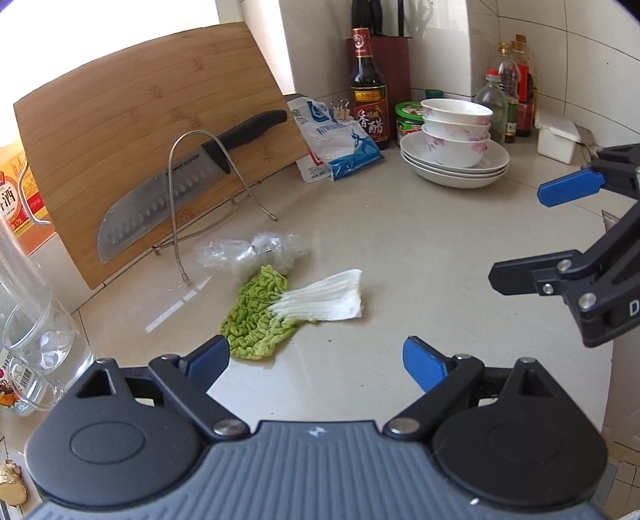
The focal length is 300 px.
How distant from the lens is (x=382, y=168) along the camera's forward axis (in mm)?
482

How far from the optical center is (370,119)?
0.50m

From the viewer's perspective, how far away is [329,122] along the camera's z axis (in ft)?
1.54

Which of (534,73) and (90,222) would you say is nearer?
(90,222)

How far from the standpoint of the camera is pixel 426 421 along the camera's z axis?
0.200 feet

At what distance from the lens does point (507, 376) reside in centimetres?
8.1

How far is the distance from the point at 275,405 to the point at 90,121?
13.79 inches

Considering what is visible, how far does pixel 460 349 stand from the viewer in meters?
0.22

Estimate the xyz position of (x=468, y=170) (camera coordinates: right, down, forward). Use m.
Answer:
(0.204, -0.135, 0.352)

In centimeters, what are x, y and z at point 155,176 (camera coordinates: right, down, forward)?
(-18.0, -10.4, 28.7)

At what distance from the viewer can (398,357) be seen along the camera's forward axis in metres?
0.23

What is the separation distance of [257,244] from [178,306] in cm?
11.5

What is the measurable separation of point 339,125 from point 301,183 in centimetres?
12.4

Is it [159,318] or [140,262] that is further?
[140,262]

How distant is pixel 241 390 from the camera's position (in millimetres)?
222

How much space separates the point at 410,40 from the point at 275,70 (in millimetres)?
304

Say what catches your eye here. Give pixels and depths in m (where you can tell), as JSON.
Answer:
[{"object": "beige counter", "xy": [420, 248], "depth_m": 0.318}, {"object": "cabbage leaf", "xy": [280, 312], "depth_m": 0.263}, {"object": "crumpled clear plastic wrap", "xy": [256, 256]}]

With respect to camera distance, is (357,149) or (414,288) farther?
(357,149)
